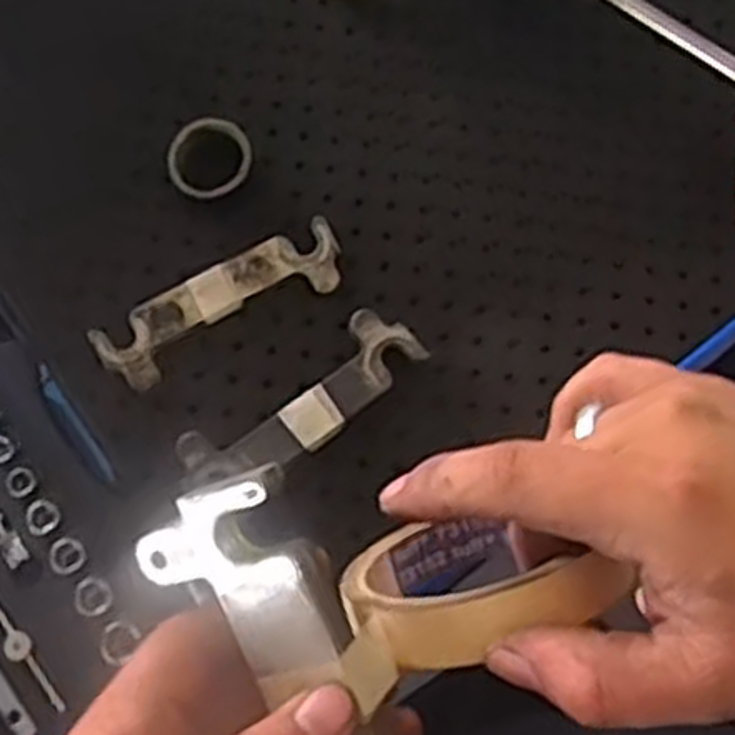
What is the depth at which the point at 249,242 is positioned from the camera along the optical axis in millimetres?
531

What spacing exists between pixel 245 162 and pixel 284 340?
88 mm

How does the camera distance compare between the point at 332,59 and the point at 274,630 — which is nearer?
the point at 274,630

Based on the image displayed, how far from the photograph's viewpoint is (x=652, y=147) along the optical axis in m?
0.55

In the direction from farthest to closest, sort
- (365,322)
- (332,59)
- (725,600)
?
(332,59) → (365,322) → (725,600)

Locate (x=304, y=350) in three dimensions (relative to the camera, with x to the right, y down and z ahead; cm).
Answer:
(-2.9, -0.8, 52.0)

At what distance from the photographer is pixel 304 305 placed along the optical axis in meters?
0.52

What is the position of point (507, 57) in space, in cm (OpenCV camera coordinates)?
(7.2, -15.9, 56.3)

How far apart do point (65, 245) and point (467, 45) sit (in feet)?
0.74

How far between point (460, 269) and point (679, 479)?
0.26 meters

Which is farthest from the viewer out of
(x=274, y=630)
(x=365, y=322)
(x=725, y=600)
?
(x=365, y=322)

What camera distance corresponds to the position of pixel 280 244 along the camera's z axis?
524 millimetres

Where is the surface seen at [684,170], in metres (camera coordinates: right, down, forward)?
(0.156, -0.097, 0.545)

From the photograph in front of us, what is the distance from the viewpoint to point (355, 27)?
0.56 m

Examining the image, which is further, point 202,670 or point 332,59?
point 332,59

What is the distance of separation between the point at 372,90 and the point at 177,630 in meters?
0.32

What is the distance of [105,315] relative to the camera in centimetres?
51.9

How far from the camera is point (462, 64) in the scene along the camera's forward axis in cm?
56.3

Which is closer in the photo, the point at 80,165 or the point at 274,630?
the point at 274,630

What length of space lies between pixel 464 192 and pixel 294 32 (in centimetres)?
12.2

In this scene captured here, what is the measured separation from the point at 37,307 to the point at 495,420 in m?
0.22

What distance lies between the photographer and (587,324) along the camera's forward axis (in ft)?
1.70

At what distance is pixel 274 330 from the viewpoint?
521 mm
